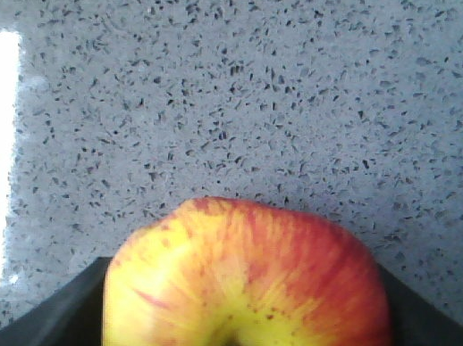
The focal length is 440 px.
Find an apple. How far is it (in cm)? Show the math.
Position in the image: (248, 305)
Endpoints: (104, 303), (387, 303)
Size in the image = 387 - 104 = 283 px
Actual size ~ 5.9 cm
Depth = focal length * actual size / size in the image = 440 * 5.9 / 283 = 9.2 cm
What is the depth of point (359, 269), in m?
0.10
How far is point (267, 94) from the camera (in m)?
0.15
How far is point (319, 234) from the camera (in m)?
0.09
